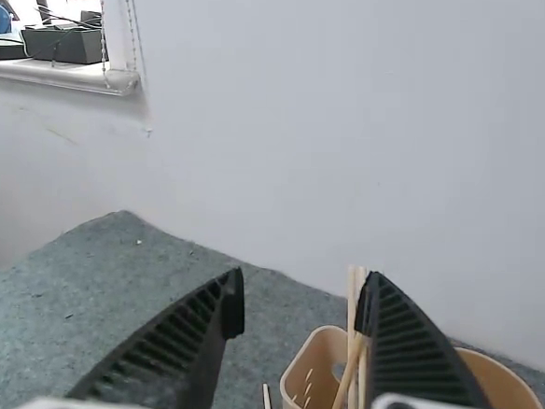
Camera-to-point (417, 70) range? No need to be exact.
17 in
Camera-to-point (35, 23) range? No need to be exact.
32 in
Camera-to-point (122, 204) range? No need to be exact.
32 in
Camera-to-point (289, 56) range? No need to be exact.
20 in
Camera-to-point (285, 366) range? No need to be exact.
19 in
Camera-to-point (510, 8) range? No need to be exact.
15 in
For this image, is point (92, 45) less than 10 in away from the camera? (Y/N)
N
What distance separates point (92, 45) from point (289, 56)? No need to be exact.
16 in
